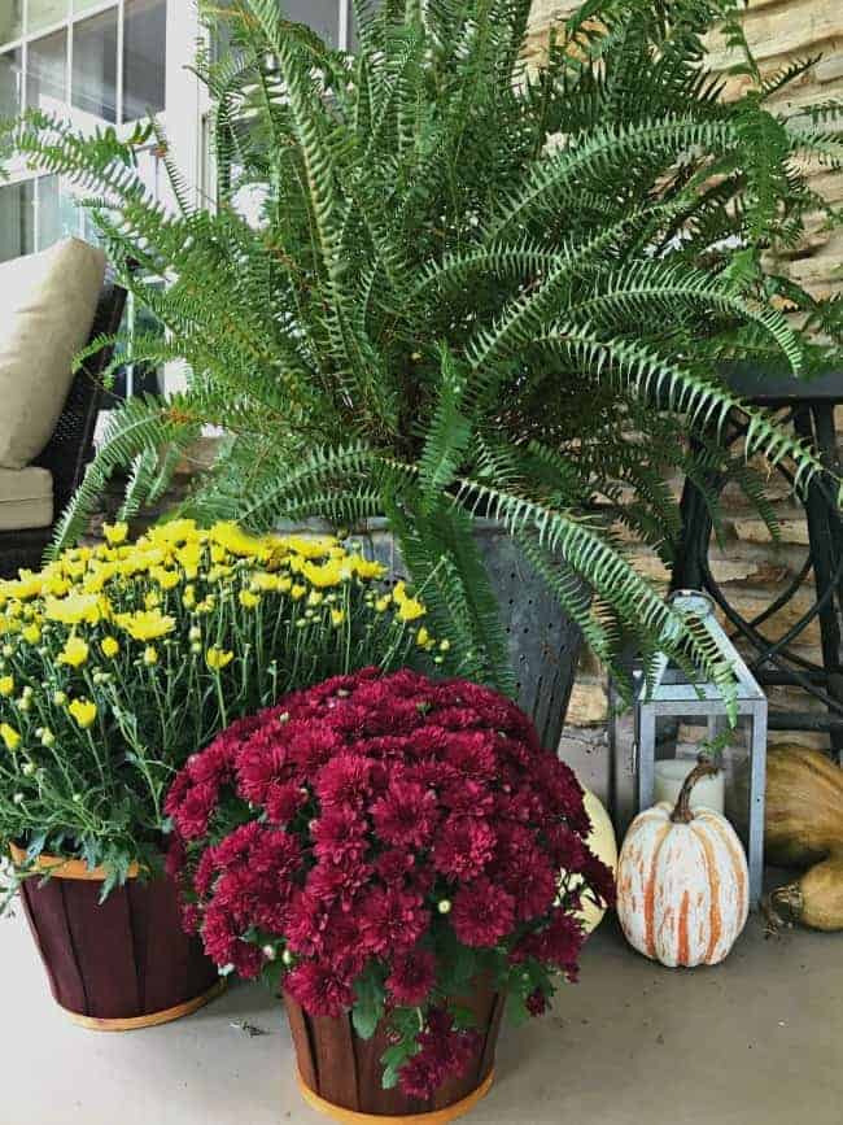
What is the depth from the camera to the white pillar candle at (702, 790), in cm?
109.6
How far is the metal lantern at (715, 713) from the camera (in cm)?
105.6
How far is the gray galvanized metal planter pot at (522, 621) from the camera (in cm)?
104.2
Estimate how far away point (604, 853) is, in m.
1.033
